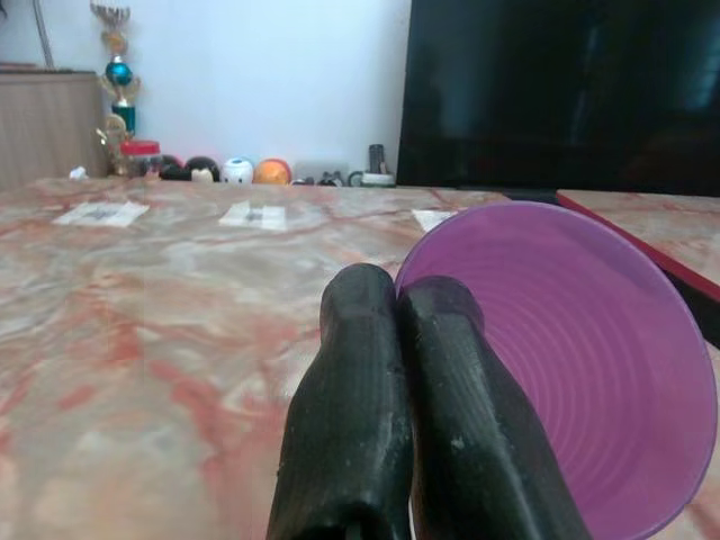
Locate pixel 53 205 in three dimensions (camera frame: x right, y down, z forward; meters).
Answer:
(-0.472, -0.095, 0.686)

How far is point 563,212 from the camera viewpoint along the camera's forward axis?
0.118m

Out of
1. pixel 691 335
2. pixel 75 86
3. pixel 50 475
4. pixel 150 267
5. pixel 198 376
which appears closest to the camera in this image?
pixel 691 335

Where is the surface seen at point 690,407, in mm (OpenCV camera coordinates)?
(73, 31, 101)

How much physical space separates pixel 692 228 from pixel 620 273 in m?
0.770

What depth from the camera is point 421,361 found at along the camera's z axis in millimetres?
73

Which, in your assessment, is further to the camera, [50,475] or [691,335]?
[50,475]

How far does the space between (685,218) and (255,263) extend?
0.736m

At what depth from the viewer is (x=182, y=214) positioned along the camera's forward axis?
0.682 meters

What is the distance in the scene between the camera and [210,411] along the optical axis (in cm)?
30.4

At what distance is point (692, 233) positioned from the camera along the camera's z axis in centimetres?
70.3

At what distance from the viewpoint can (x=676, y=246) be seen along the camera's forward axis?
0.639 m

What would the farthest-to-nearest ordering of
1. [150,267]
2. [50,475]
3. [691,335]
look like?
[150,267]
[50,475]
[691,335]

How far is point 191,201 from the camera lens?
2.444 ft

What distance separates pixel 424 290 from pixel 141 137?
1466 millimetres

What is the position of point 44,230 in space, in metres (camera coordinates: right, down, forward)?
(-0.420, -0.050, 0.592)

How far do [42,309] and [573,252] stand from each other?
452 mm

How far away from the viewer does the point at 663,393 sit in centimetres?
10.8

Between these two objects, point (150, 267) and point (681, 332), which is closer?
point (681, 332)

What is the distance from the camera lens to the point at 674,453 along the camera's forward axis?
0.098 m

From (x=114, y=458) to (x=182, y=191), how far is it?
613mm

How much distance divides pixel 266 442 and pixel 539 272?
216 mm

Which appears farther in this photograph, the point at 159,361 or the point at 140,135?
the point at 140,135
